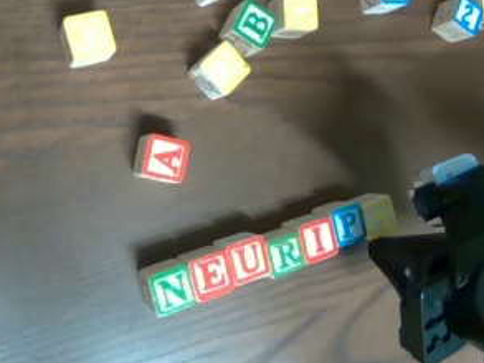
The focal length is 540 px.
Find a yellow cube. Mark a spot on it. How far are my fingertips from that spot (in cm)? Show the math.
Where the fingertips would meet: at (219, 323), depth ≈ 9.5 cm
Yellow cube: at (86, 37), depth ≈ 36.5 cm
Ahead = object depth − fingertip depth = 36.5 − 9.5 = 27.0 cm
Right of the fingertips ≈ -9.3 cm
Down from the fingertips ≈ -10.0 cm
Straight-line distance = √(ahead² + right² + down²) = √(27.0² + (-9.3)² + (-10.0)²) = 30.3 cm
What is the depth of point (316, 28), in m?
0.47
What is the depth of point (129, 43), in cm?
40.6
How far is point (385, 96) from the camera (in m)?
0.49
